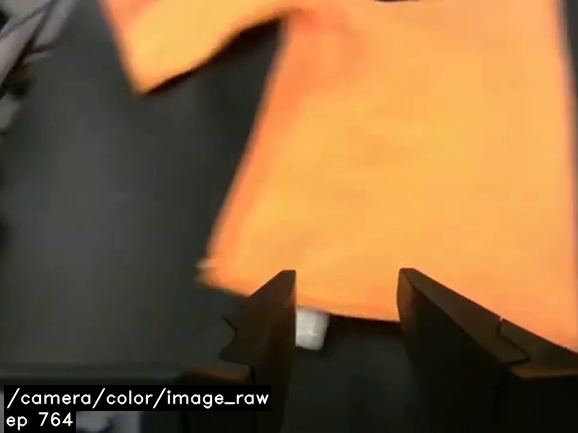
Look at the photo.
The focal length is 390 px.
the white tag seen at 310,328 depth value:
17.6 cm
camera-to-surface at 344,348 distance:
17.4 cm
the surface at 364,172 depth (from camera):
20.8 cm
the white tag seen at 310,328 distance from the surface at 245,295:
4.0 cm
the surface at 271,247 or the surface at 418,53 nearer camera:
The surface at 271,247
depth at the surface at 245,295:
19.8 cm
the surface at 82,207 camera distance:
26.2 cm
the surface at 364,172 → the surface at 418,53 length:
9.2 cm
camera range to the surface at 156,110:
28.7 cm
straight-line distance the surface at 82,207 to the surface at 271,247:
14.3 cm
